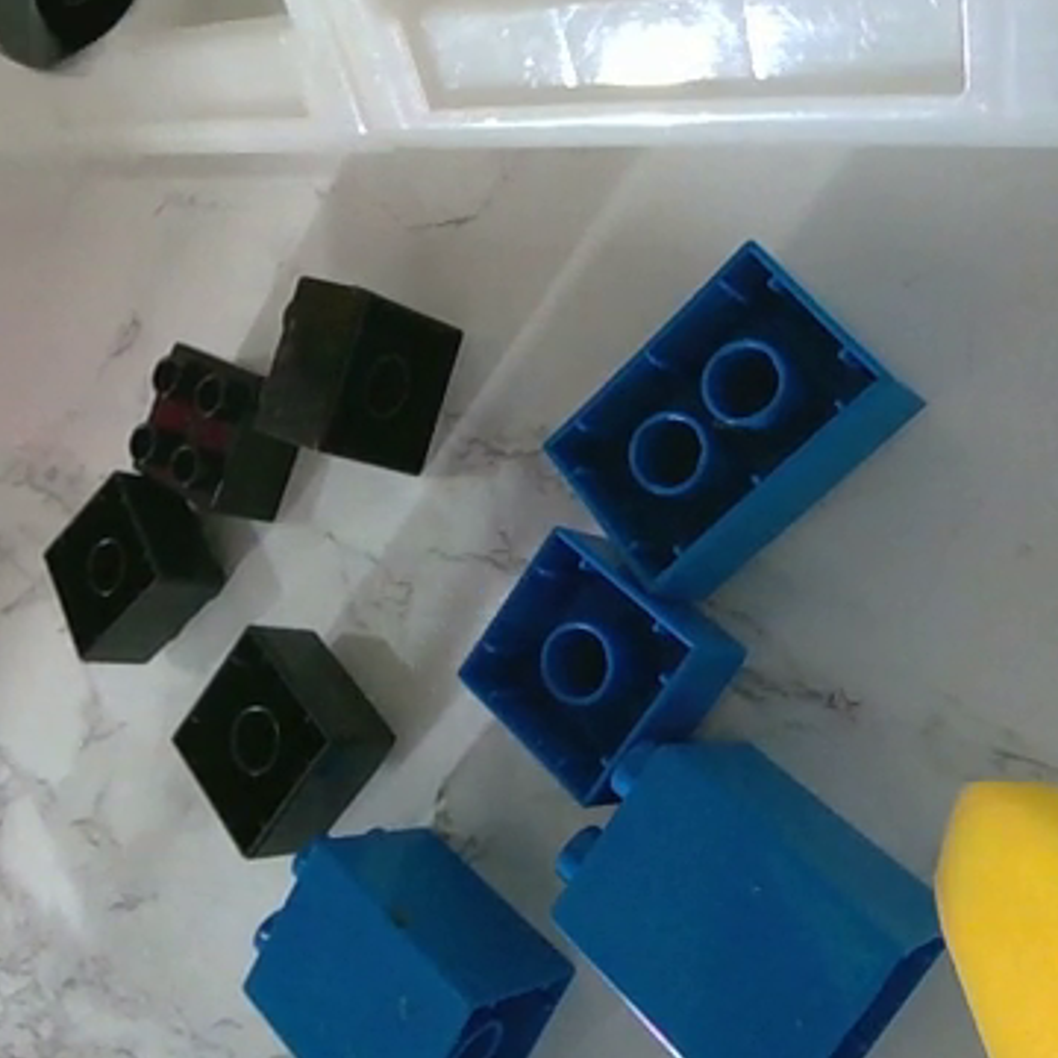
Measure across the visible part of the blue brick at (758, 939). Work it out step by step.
Physical size ≈ 4.7 cm
Endpoints: (612, 822), (878, 1035)
Apparent size = √((878 - 612)² + (1035 - 822)²) = 341 px
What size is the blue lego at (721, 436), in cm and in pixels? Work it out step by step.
Physical size ≈ 4.7 cm
Endpoints: (616, 542), (834, 324)
Apparent size = √((834 - 616)² + (542 - 324)²) = 308 px
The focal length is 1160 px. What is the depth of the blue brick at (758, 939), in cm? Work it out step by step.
Depth = focal length · physical size / apparent size = 1160 · 4.7 / 341 = 16.0 cm
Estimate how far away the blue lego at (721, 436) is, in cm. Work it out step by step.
Depth = focal length · physical size / apparent size = 1160 · 4.7 / 308 = 17.7 cm
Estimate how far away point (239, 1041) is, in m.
0.238
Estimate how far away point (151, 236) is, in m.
0.314
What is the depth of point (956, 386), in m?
0.176
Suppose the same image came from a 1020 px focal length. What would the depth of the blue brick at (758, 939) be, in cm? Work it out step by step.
Depth = focal length · physical size / apparent size = 1020 · 4.7 / 341 = 14.1 cm
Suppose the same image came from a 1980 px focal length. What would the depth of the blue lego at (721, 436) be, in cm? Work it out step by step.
Depth = focal length · physical size / apparent size = 1980 · 4.7 / 308 = 30.2 cm
